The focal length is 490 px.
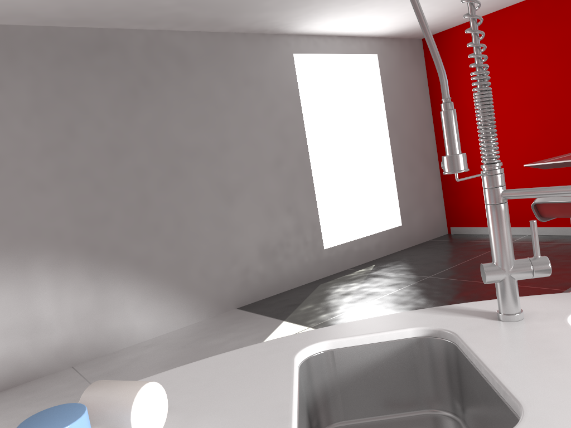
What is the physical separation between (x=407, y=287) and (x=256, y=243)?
148cm

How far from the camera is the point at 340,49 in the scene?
5.59 m

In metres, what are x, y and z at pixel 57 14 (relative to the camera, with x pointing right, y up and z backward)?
(-1.64, 1.44, -3.57)

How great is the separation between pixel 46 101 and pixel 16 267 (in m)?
1.26

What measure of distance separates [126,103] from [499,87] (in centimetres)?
419

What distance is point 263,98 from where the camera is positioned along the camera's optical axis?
195 inches

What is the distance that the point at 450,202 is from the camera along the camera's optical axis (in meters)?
6.58

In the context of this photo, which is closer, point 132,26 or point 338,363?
point 338,363

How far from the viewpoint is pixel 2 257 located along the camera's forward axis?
3556mm

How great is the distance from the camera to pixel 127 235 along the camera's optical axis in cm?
410

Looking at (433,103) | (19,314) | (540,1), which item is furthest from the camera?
(433,103)

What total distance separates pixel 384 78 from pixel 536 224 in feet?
17.6

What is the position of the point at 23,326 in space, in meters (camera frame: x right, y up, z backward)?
(-1.92, -0.82, -3.63)

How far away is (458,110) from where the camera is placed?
6.23 meters

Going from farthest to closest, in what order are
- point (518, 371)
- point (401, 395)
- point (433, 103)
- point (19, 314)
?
1. point (433, 103)
2. point (19, 314)
3. point (401, 395)
4. point (518, 371)

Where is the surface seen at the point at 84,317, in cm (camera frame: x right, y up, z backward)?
(-158, -81, -388)

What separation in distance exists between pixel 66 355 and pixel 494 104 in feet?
17.1

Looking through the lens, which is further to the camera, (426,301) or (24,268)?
(426,301)

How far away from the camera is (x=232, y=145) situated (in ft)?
15.5

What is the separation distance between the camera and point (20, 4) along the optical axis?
330 cm

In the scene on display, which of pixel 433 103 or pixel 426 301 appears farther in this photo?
pixel 433 103

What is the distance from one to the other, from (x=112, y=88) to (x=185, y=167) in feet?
2.90

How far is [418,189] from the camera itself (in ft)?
20.8
